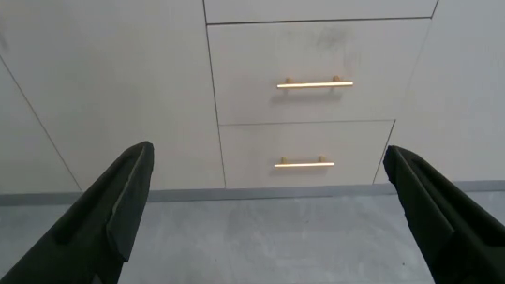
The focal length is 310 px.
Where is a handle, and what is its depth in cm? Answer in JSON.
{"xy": [338, 82], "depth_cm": 59.6}
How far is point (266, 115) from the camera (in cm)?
66.2
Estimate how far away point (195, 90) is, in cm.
60.8
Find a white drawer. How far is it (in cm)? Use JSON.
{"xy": [232, 7], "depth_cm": 50.6}
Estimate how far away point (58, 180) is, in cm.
80.4
